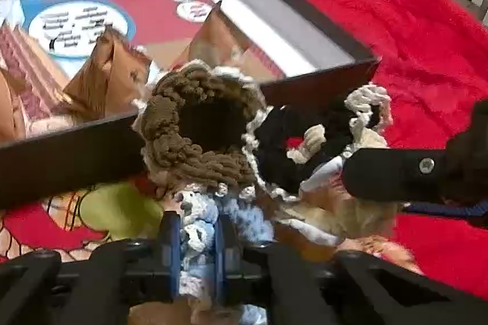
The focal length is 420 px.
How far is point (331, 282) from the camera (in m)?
0.085
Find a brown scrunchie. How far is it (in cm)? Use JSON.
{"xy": [196, 115], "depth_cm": 17.1}
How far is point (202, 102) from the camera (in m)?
0.170
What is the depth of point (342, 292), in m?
0.083
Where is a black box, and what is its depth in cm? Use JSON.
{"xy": [4, 176], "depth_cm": 16.9}
